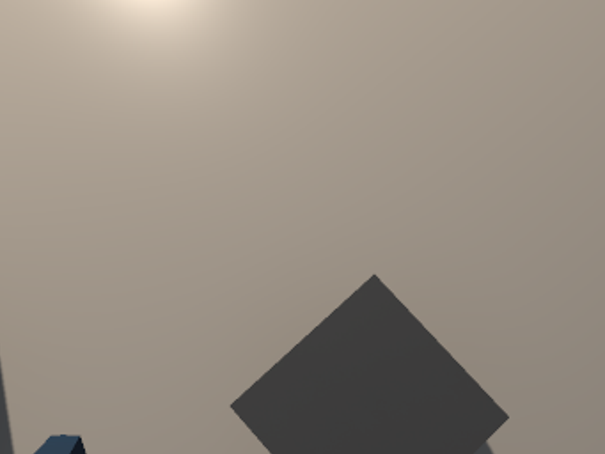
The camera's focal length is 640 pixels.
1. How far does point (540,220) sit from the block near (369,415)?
Approx. 9.5 centimetres
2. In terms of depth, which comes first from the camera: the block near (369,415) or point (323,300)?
The block near (369,415)
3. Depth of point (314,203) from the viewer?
Approx. 20.9 centimetres
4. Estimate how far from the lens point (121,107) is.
Approx. 22.1 centimetres
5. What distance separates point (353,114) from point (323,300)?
Approx. 6.4 centimetres
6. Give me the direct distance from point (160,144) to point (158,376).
Approx. 7.6 centimetres
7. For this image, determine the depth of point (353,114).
Approx. 21.6 centimetres
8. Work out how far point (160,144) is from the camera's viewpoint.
Approx. 21.7 centimetres
